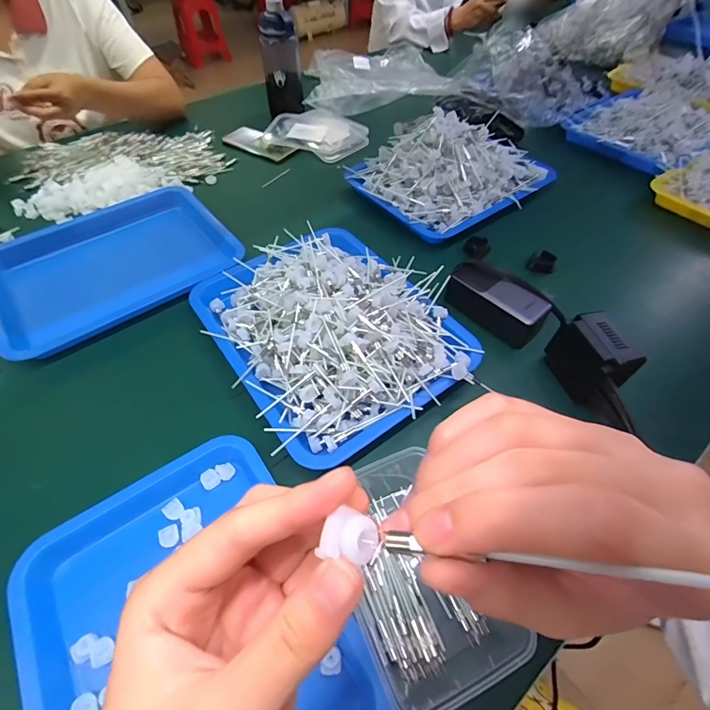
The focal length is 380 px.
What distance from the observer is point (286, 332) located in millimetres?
438

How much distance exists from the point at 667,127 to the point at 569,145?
0.574 feet

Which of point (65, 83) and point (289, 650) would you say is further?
point (65, 83)

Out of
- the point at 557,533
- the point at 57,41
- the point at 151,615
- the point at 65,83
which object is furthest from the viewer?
the point at 57,41

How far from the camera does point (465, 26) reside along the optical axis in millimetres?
1194

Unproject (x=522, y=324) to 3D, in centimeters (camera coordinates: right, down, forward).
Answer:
(20.9, -3.8, 48.0)

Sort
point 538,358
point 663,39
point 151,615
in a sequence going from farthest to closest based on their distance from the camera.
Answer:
point 663,39
point 538,358
point 151,615

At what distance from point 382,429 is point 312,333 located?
0.424 ft

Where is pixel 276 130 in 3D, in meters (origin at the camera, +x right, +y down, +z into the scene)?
(-0.173, -0.495, 0.849)

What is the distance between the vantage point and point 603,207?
82.4 cm

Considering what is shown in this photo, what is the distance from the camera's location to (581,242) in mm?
925

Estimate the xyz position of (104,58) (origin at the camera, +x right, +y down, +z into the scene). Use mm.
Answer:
(-547, -646, 838)

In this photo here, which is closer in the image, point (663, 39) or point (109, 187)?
point (109, 187)

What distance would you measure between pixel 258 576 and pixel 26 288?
66.2 cm

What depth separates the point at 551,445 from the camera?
4.42 inches

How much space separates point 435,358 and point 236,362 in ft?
0.774

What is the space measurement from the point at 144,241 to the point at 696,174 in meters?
0.999

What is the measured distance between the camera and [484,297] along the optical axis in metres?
0.503

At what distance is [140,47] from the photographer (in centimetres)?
85.8

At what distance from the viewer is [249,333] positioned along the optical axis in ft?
1.576

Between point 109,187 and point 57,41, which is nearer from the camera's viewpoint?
point 109,187

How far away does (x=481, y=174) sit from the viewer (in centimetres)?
66.0

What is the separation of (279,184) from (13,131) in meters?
0.611
